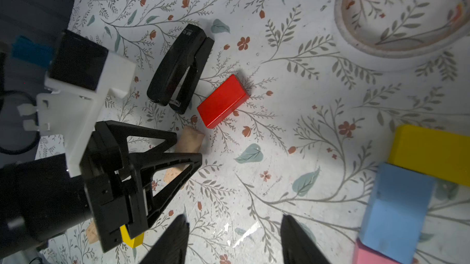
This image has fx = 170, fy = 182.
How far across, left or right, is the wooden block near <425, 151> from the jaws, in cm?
The left-right offset of the wooden block near <425, 151> with respect to the end effector is 13.5 cm to the right.
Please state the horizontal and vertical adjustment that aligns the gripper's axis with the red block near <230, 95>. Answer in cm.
To line the gripper up with the red block near <230, 95> in its own frame, it should move 0.8 cm to the left and 2.8 cm up.
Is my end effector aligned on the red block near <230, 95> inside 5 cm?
yes
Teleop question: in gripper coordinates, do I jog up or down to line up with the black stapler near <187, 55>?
In the tool frame, the vertical direction toward the black stapler near <187, 55> is up.
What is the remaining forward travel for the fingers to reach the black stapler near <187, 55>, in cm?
The gripper's remaining advance to be level with the black stapler near <187, 55> is 15.5 cm.
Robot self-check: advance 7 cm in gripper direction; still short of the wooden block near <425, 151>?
no
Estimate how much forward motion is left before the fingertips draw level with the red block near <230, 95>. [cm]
Only counting the approach direction, the red block near <230, 95> is forward of the fingertip plane by 12.8 cm.
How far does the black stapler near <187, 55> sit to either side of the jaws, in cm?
The side-to-side move that centers the gripper on the black stapler near <187, 55> is 5.9 cm to the left.
